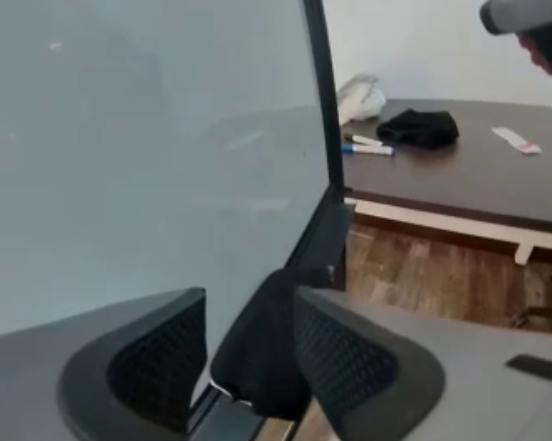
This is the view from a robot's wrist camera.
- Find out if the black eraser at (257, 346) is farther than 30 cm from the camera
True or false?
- False
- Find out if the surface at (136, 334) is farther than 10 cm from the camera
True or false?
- False
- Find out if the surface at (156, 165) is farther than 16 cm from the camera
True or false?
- False
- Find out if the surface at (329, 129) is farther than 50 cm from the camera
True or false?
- False
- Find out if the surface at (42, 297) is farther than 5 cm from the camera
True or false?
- True
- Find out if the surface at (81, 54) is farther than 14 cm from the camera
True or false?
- False
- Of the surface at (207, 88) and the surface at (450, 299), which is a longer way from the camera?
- It would be the surface at (450, 299).
